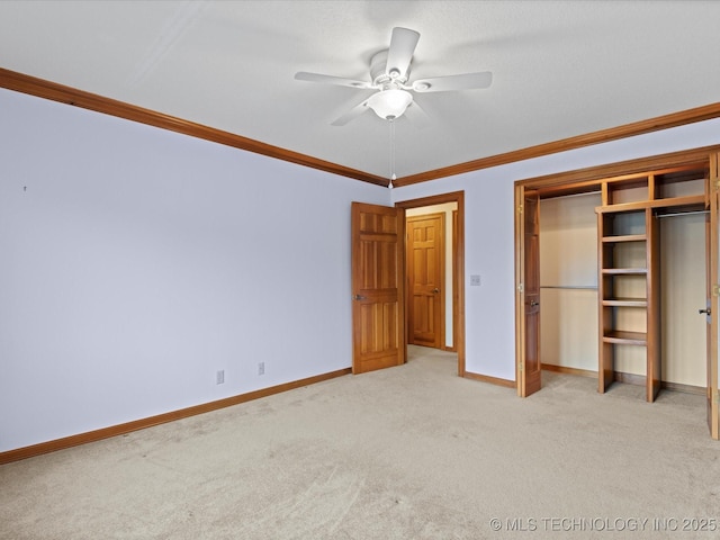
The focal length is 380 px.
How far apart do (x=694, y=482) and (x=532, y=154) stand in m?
2.94

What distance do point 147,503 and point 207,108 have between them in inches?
105

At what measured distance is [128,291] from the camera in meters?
2.95

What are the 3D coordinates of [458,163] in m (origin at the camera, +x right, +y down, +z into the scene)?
(1.14, -1.24, 4.43)

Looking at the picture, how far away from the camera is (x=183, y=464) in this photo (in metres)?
2.46

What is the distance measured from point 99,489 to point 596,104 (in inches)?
164

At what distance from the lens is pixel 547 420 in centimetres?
317

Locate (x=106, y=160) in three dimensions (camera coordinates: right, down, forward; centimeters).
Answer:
(-191, -82, 286)

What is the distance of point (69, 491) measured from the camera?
2.17 m

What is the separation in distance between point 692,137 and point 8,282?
201 inches

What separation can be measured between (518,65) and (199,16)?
183 centimetres

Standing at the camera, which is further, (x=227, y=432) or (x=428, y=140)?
(x=428, y=140)

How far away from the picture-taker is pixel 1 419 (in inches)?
96.3

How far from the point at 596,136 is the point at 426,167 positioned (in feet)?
5.70

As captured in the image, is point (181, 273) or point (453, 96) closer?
point (453, 96)

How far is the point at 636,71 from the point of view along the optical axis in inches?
94.9

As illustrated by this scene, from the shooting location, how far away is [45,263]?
260cm

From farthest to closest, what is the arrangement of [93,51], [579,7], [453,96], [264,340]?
[264,340] > [453,96] > [93,51] > [579,7]

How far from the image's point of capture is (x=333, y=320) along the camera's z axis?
450cm

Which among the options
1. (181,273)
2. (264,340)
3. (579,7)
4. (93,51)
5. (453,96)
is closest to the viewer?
(579,7)

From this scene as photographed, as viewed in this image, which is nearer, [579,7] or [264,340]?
[579,7]

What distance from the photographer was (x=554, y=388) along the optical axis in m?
4.04

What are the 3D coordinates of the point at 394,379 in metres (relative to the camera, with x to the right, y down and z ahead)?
(0.39, 1.26, 4.39)
